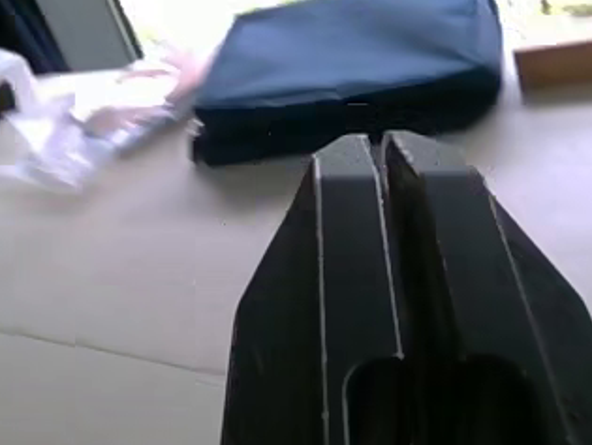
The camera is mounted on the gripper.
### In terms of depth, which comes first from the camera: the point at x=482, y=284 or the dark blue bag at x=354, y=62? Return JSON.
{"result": "point at x=482, y=284"}

